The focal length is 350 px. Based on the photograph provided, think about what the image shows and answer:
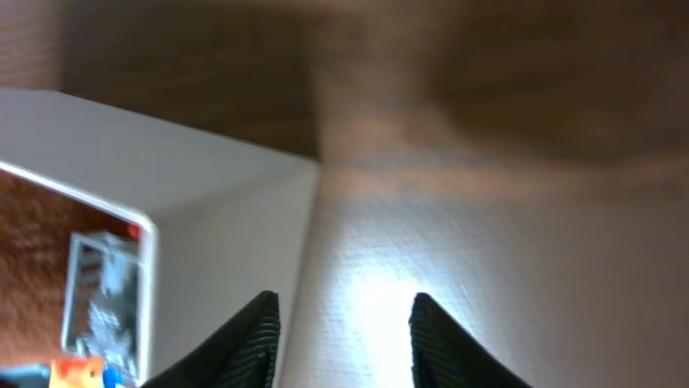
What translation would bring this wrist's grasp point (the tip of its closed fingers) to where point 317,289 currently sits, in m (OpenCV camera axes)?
(-0.013, 0.017, 0.092)

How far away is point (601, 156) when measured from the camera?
0.133 meters

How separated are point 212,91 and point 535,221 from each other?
16.8cm

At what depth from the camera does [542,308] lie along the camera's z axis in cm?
15.2

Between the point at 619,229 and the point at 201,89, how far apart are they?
203 millimetres

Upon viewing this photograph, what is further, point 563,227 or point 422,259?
point 422,259

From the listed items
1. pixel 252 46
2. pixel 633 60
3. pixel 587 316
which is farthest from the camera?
pixel 252 46

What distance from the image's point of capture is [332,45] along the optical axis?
159 millimetres

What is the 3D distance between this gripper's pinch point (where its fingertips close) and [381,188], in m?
0.081

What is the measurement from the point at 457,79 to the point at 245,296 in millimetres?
124

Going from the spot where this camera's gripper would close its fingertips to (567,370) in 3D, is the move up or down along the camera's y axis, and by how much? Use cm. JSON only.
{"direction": "down", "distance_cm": 4.4}

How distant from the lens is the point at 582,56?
0.129 meters

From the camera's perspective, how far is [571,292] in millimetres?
146

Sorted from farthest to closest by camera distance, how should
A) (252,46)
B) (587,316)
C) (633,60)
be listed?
(252,46), (587,316), (633,60)

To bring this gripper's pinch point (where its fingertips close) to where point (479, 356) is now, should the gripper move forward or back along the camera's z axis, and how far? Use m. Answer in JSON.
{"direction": "back", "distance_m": 0.030}

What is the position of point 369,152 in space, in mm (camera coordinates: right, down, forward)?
(13, -19, 163)

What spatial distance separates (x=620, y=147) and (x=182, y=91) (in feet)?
0.673

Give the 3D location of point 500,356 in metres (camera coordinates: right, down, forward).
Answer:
(0.074, 0.076, 0.161)

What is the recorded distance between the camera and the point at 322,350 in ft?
0.636

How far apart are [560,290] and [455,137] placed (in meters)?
0.079

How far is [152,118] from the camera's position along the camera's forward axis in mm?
198

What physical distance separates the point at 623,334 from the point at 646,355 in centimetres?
1.1

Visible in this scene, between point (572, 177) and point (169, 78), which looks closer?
point (572, 177)

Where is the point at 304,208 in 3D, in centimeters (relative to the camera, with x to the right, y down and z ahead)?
(-1.9, 0.8, 17.5)

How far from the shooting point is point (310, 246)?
183 mm

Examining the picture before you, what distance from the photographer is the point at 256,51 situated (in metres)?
0.172

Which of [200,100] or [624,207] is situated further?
[200,100]
